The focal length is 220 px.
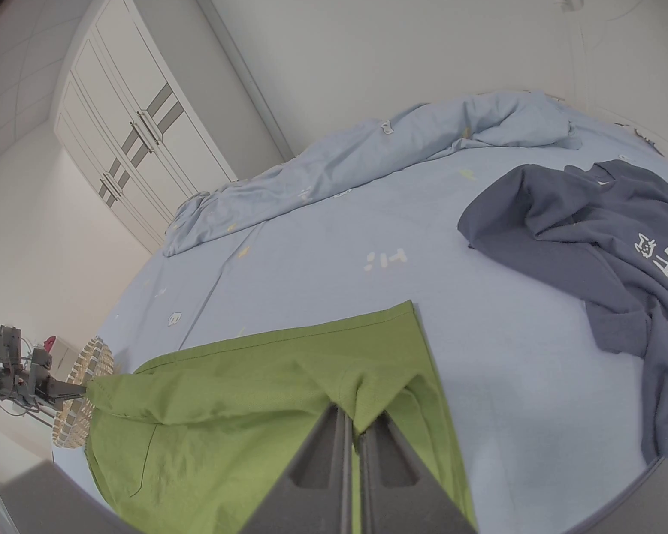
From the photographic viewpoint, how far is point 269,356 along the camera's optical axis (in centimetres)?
20.3

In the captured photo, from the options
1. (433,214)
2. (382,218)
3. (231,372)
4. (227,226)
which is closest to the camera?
(231,372)

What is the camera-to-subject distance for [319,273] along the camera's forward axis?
284 mm

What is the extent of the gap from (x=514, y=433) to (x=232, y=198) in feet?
2.491

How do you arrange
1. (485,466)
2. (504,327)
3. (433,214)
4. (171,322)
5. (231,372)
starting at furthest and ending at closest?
(171,322) > (433,214) > (231,372) > (504,327) > (485,466)

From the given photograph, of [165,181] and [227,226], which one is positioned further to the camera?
[165,181]

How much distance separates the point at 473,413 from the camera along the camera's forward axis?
0.108 m

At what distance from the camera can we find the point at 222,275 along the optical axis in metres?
0.407

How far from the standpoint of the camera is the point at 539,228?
16.5 cm

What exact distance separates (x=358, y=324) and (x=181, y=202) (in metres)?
1.604

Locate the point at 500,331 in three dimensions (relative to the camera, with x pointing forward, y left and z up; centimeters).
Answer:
(13.8, -12.8, -4.7)

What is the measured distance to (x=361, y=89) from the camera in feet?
3.554

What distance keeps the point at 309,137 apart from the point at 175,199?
3.218ft

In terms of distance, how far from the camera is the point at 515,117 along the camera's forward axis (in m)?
0.331

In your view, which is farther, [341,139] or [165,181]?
[165,181]

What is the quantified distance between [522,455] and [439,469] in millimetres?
53

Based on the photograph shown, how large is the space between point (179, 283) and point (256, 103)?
52.29 inches

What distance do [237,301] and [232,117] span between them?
1.261 metres

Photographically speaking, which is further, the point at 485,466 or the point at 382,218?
the point at 382,218

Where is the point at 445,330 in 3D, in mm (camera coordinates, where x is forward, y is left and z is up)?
(160, -90, -50)

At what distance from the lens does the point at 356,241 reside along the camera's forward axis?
0.302 metres

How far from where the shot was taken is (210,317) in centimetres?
32.1

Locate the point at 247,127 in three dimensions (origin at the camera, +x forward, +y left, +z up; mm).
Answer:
(1189, 523, 840)
